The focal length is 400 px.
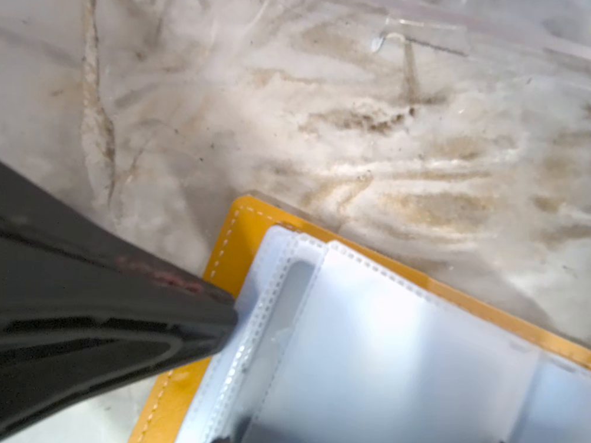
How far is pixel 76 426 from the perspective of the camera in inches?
4.81

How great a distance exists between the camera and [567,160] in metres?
0.096

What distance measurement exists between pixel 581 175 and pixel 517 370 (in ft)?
0.168

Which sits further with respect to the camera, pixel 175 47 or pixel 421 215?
pixel 175 47

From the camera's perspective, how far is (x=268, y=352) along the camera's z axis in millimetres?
101

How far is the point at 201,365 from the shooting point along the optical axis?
11.1 centimetres

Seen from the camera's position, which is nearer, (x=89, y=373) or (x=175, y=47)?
(x=89, y=373)

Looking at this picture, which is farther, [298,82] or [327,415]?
[298,82]

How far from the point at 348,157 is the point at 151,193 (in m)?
0.059

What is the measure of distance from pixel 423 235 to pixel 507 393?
0.042 meters

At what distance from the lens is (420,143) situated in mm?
106

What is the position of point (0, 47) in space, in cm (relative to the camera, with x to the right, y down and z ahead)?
(-9.1, -5.1, 14.2)

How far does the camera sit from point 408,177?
106 millimetres

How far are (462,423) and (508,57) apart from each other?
0.089 meters

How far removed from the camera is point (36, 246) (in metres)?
0.078

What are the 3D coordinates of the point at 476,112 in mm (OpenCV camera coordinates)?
(50, -28, 103)

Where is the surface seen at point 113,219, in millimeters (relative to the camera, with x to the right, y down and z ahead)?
(-52, 0, 127)

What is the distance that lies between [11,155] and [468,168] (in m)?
0.137

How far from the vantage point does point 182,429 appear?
10.7 centimetres

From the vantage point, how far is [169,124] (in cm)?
12.6

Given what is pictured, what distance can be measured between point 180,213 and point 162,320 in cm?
4.2
